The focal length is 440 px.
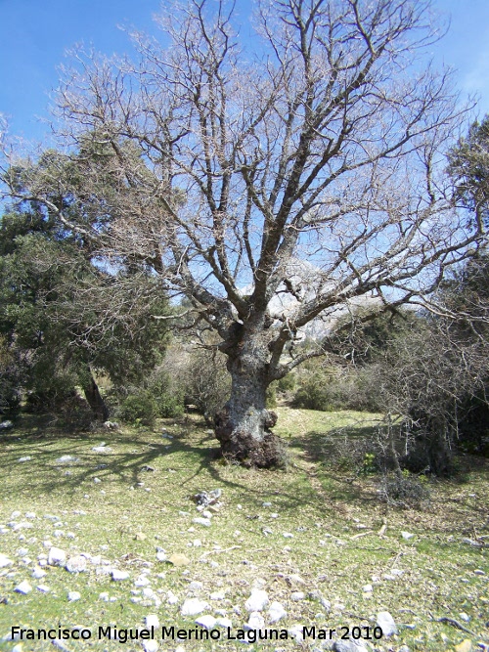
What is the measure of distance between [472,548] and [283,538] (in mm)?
2004

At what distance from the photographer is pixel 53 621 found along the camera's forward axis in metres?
2.91

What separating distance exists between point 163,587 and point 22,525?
2179 millimetres

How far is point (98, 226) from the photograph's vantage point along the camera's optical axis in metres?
10.7

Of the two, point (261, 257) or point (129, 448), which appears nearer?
point (261, 257)

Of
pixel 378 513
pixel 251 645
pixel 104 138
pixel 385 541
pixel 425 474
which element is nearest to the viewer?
pixel 251 645

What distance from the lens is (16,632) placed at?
2744 millimetres

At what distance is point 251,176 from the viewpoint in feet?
23.9

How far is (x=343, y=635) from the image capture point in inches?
117

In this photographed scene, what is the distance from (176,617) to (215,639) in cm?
35

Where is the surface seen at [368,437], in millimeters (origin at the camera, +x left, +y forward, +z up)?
(-2881, 10172, -2596)

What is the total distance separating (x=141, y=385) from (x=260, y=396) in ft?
16.1

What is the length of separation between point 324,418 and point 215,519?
9.13 meters

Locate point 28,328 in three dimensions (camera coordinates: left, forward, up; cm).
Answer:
(505, 1023, -7)

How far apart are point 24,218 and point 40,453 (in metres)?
6.09

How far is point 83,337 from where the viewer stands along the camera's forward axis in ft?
34.1

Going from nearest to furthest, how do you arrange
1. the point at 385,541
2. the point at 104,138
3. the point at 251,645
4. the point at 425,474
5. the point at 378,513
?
the point at 251,645
the point at 385,541
the point at 378,513
the point at 425,474
the point at 104,138

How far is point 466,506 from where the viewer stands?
5.95 metres

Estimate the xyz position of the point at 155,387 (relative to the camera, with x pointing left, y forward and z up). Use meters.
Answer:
(2.62, 12.80, -1.81)

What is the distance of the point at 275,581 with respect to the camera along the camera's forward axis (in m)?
3.69

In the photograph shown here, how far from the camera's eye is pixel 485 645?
115 inches

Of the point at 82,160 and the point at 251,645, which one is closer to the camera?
the point at 251,645
